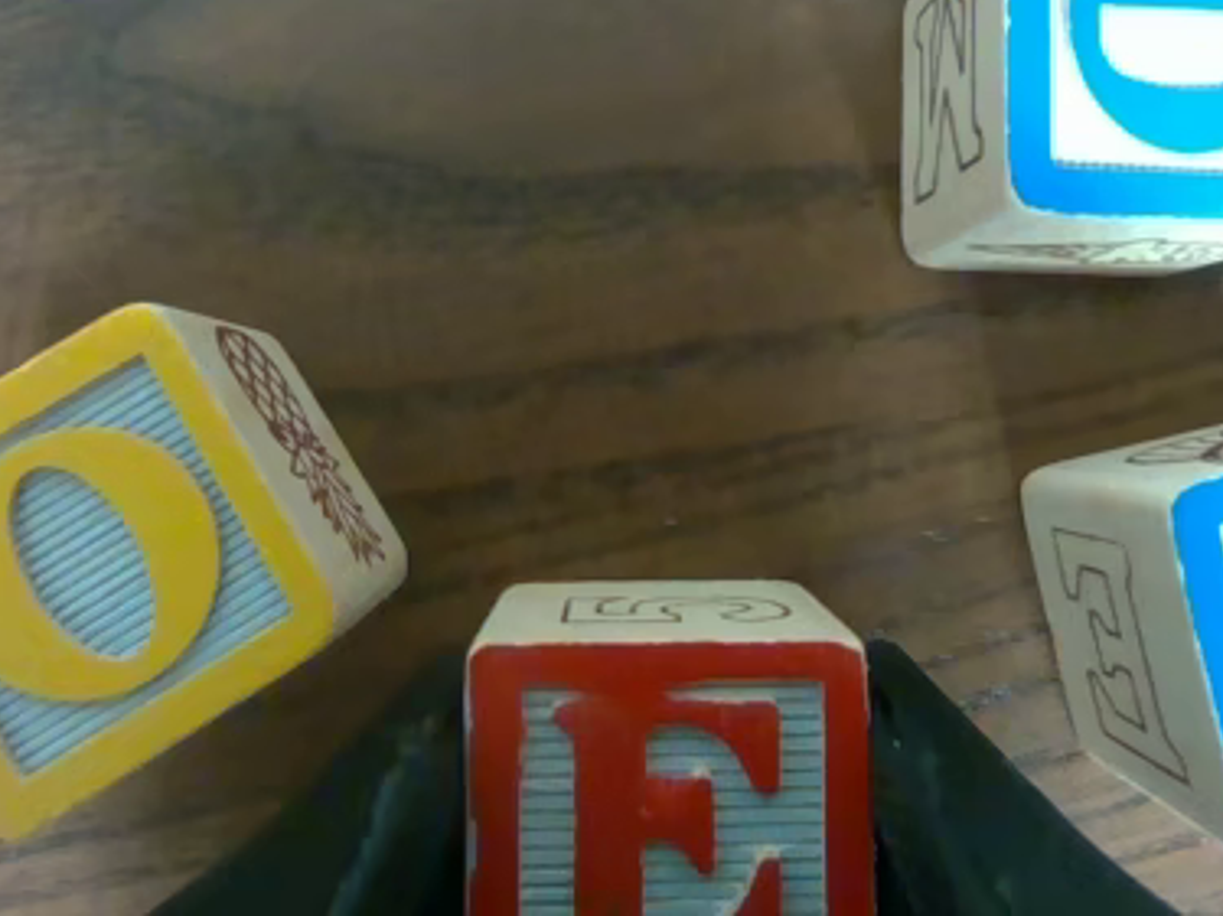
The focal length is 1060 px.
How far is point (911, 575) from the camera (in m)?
0.109
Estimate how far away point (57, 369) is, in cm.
7.7
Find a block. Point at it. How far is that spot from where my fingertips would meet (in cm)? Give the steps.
Where the fingertips would meet: at (642, 704), depth: about 9.5 cm
Block: at (112, 542), depth: about 7.6 cm
Ahead = object depth - fingertip depth = 7.6 - 9.5 = -1.9 cm
Right of the fingertips: about -3.8 cm
Down from the fingertips: about -1.8 cm
Total distance = sqrt(ahead^2 + right^2 + down^2) = sqrt((-1.9)^2 + (-3.8)^2 + (-1.8)^2) = 4.6 cm
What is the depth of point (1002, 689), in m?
0.108
